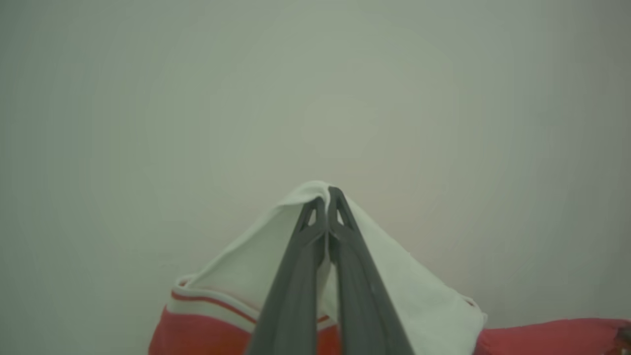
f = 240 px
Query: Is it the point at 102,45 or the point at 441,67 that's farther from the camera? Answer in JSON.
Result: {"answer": "point at 441,67"}
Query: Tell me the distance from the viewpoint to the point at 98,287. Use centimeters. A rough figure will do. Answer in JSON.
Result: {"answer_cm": 21}
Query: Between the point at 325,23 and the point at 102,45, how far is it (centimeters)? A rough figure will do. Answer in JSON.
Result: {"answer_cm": 22}
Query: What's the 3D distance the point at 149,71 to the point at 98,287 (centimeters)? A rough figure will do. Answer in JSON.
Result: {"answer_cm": 19}
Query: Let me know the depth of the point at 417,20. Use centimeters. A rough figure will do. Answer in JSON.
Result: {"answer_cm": 31}
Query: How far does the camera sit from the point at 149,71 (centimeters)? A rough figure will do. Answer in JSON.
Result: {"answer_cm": 19}
